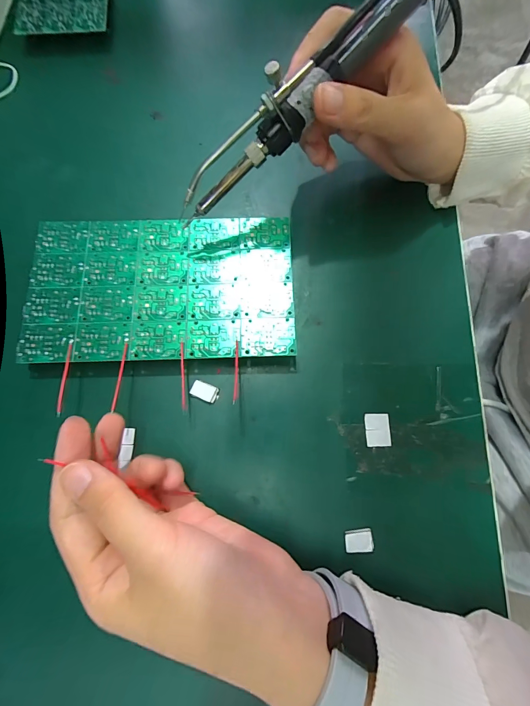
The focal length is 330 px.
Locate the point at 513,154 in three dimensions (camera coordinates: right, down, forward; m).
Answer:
(0.169, -0.135, 0.224)

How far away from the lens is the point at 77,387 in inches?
8.51

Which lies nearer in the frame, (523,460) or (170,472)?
(170,472)

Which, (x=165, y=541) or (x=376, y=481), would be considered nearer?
(x=165, y=541)

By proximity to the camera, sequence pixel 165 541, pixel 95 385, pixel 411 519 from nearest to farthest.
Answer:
pixel 165 541 → pixel 411 519 → pixel 95 385

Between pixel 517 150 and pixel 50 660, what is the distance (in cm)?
42.8

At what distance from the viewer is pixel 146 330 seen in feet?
0.695

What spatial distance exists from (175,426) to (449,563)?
178 millimetres

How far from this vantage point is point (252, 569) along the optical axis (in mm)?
134

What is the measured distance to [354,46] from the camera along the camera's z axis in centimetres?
16.9

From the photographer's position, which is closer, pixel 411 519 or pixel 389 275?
pixel 411 519

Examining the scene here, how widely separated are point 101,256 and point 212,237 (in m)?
0.077

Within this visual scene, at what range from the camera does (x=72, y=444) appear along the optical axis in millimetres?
155

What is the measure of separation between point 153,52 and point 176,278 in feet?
0.802

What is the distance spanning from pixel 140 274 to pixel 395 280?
17.9cm

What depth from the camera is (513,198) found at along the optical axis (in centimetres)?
26.0

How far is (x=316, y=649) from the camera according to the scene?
0.122 meters

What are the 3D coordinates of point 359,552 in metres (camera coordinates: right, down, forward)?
(0.053, 0.113, 0.186)

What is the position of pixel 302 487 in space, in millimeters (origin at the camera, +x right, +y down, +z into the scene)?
(23, 81, 199)

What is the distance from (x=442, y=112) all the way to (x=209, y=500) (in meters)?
0.266

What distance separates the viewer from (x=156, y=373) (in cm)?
21.9

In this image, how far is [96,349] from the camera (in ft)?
0.685

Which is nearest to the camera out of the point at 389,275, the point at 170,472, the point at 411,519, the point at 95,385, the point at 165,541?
the point at 165,541
